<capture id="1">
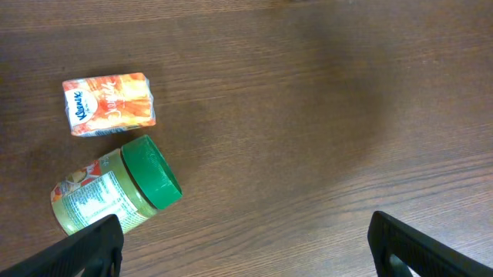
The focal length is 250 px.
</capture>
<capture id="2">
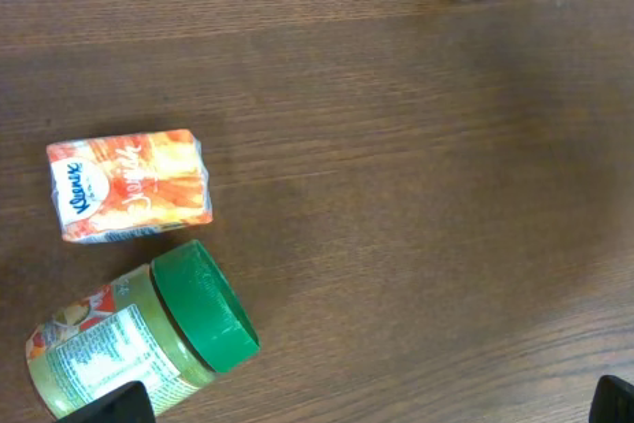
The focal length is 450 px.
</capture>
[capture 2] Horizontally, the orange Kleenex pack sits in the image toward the left.
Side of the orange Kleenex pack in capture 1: left.
